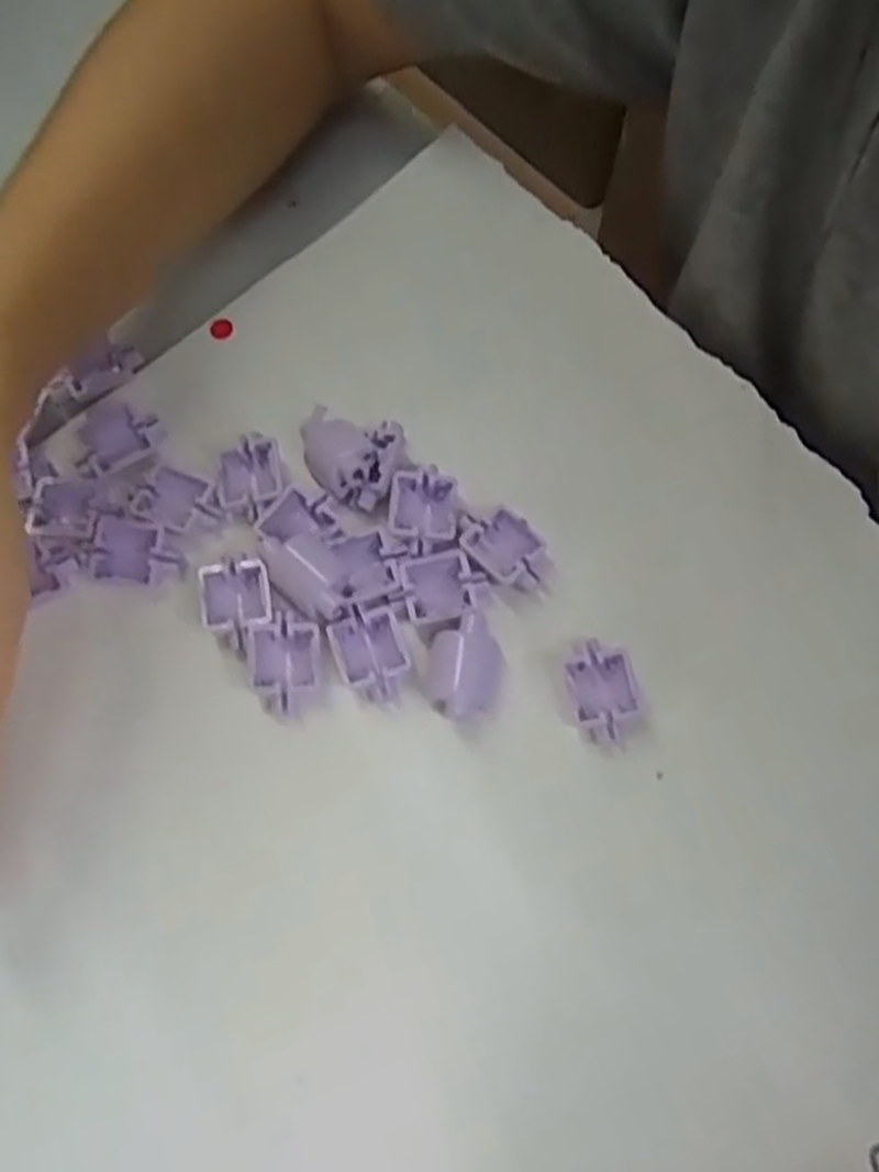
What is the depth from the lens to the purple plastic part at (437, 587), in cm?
25.6
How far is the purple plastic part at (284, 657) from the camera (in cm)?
24.9
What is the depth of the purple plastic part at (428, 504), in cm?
26.2
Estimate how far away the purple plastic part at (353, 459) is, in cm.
26.6
